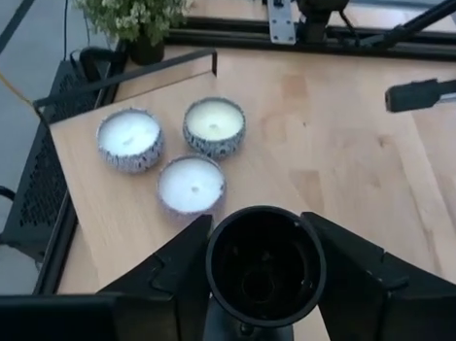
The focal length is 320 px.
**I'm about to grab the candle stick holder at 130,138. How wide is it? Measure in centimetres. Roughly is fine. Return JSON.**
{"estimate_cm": 6}

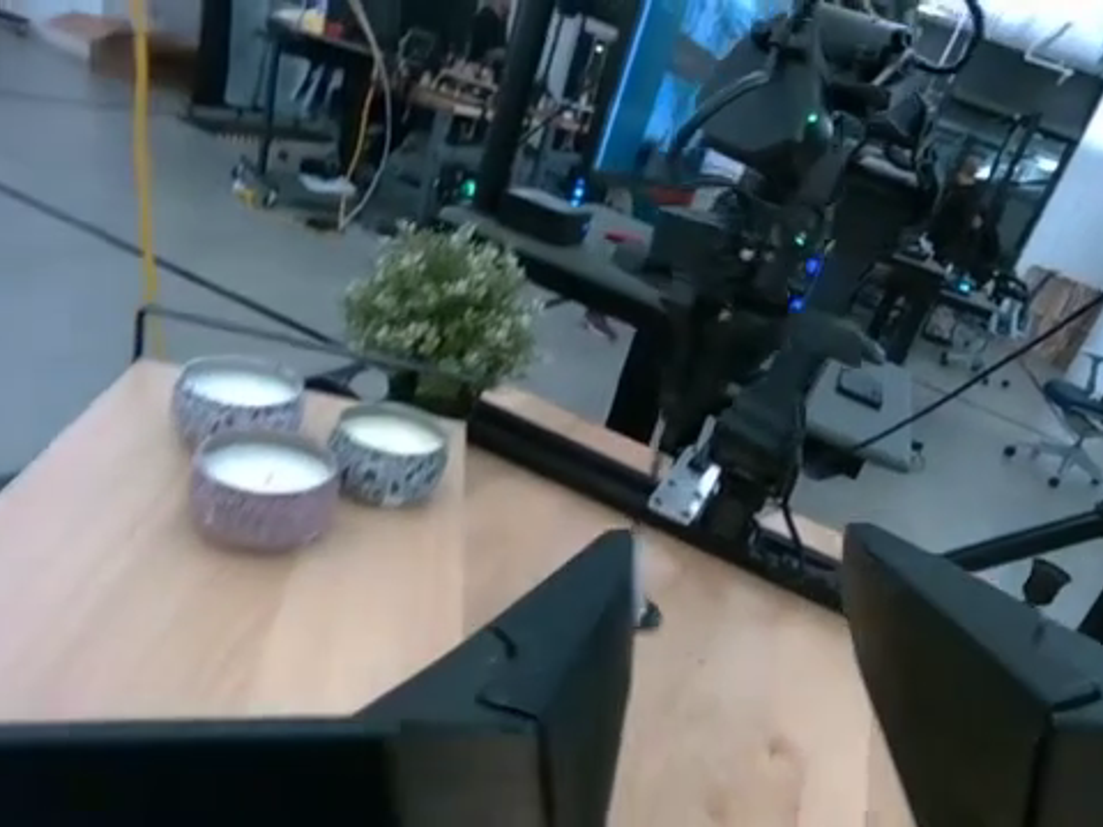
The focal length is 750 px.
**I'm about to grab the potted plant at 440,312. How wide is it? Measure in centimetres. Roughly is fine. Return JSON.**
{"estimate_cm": 14}

